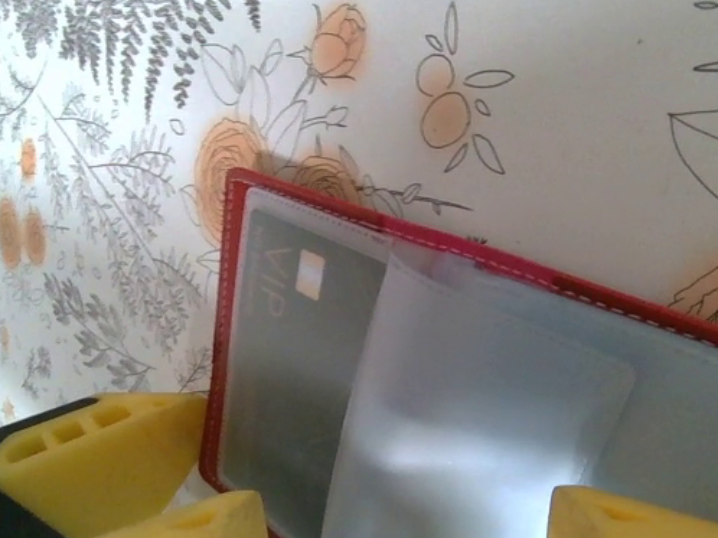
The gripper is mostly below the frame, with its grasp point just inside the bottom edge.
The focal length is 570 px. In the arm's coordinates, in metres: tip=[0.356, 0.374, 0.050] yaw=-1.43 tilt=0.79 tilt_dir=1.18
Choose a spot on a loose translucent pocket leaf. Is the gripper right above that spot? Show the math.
Loose translucent pocket leaf: pixel (483, 430)
Where the gripper would land: (489, 469)
Gap right in the image ~ -0.001 m
Gap up in the image ~ 0.008 m
Image right, in the arm's axes = (cos(yaw), sin(yaw)) = (cos(-1.43), sin(-1.43)) = (0.140, -0.990)
Image up, in the arm's axes = (-sin(yaw), cos(yaw)) = (0.990, 0.140)
Move = gap right * image right + gap up * image up = -0.001 * (0.140, -0.990) + 0.008 * (0.990, 0.140) = (0.008, 0.002) m
Goal = tip + move = (0.356, 0.374) + (0.008, 0.002) = (0.364, 0.376) m
Distance to move = sqrt(0.008**2 + 0.002**2) = 0.008 m
Lined up (within 0.02 m)? 0.008 < 0.02, so yes
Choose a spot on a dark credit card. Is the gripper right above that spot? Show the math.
Dark credit card: pixel (281, 358)
Where the gripper would land: (489, 469)
Gap right in the image ~ -0.071 m
Gap up in the image ~ 0.015 m
Image right, in the arm's axes = (cos(yaw), sin(yaw)) = (cos(-1.43), sin(-1.43)) = (0.140, -0.990)
Image up, in the arm's axes = (-sin(yaw), cos(yaw)) = (0.990, 0.140)
Move = gap right * image right + gap up * image up = -0.071 * (0.140, -0.990) + 0.015 * (0.990, 0.140) = (0.005, 0.072) m
Goal = tip + move = (0.356, 0.374) + (0.005, 0.072) = (0.361, 0.446) m
Distance to move = sqrt(0.005**2 + 0.072**2) = 0.072 m
Lined up (within 0.02 m)? 0.072 >= 0.02, so no
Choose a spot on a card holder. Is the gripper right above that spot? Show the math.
Card holder: pixel (231, 329)
Where the gripper would land: (489, 469)
Gap right in the image ~ -0.095 m
Gap up in the image ~ 0.022 m
Image right, in the arm's axes = (cos(yaw), sin(yaw)) = (cos(-1.43), sin(-1.43)) = (0.140, -0.990)
Image up, in the arm's axes = (-sin(yaw), cos(yaw)) = (0.990, 0.140)
Move = gap right * image right + gap up * image up = -0.095 * (0.140, -0.990) + 0.022 * (0.990, 0.140) = (0.008, 0.097) m
Goal = tip + move = (0.356, 0.374) + (0.008, 0.097) = (0.364, 0.471) m
Distance to move = sqrt(0.008**2 + 0.097**2) = 0.097 m
Lined up (within 0.02 m)? 0.097 >= 0.02, so no
